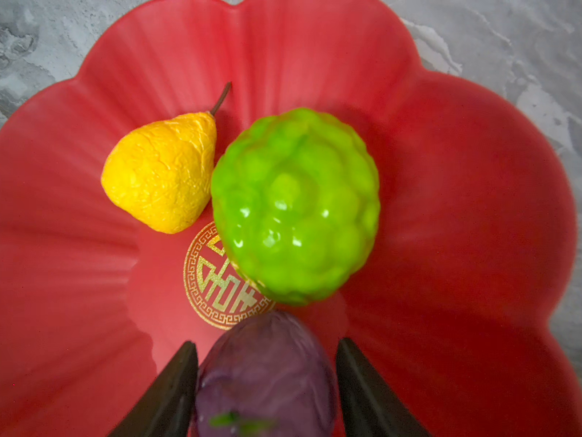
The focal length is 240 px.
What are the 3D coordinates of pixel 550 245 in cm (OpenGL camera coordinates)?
(8.0, -0.8, -8.6)

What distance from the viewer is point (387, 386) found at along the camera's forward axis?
7.3 cm

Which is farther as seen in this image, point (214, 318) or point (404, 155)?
point (214, 318)

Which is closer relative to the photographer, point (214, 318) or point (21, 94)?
point (214, 318)

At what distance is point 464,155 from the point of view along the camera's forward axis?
3.96 inches

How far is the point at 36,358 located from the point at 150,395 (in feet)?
0.34

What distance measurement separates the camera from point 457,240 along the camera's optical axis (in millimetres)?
105

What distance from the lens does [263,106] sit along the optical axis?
137mm

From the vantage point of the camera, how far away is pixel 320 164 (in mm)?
73

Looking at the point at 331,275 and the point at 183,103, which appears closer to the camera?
the point at 331,275

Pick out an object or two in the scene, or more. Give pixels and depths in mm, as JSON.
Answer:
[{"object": "glossy red scalloped bowl", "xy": [44, 302], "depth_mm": 118}, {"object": "small purple round fruit", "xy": [263, 374], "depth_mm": 82}]

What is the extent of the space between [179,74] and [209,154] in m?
0.05

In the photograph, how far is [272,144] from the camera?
0.253 ft

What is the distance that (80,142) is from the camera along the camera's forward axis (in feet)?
0.41

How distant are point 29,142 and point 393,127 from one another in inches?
7.18

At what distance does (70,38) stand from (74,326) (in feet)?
0.70

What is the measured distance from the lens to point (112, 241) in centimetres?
13.9

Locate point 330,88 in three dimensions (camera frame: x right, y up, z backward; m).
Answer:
(0.019, 0.060, -0.122)
